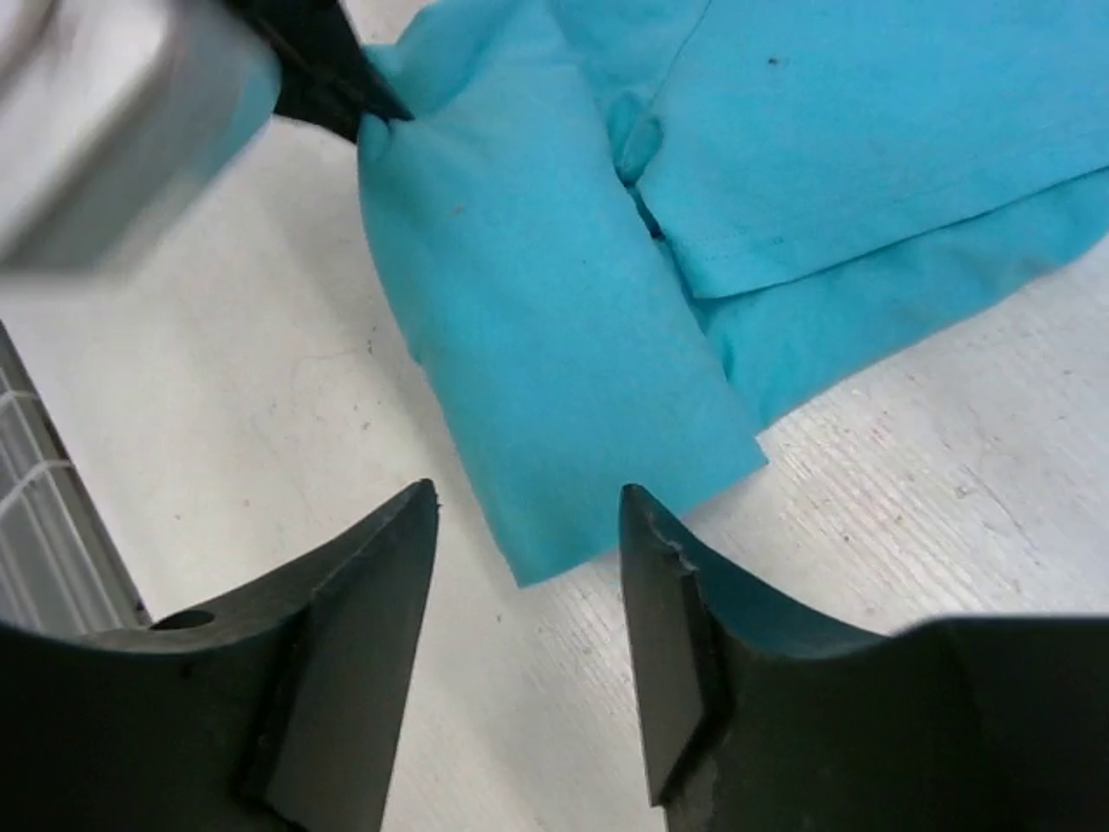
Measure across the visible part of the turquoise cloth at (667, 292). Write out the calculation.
True size ≈ 20.0 cm
Edge pixels: (387, 292), (1011, 292)
Size in pixels = 1011 - 387 = 624 px
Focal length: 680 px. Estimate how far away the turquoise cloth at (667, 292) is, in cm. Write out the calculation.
Distance from the camera = focal length × true size / size in pixels = 680 × 20.0 / 624 = 21.8 cm
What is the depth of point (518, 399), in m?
0.20
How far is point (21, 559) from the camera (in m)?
0.33
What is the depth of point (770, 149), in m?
0.23
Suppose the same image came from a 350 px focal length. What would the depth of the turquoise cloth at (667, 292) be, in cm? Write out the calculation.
Distance from the camera = focal length × true size / size in pixels = 350 × 20.0 / 624 = 11.2 cm
